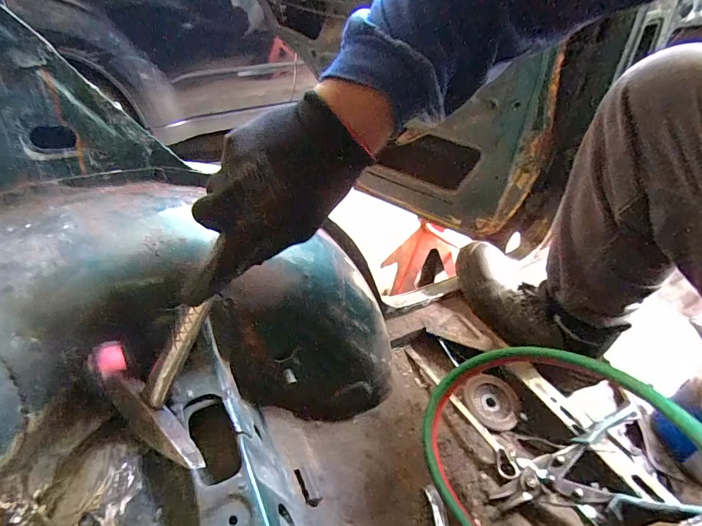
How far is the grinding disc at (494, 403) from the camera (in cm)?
64.5
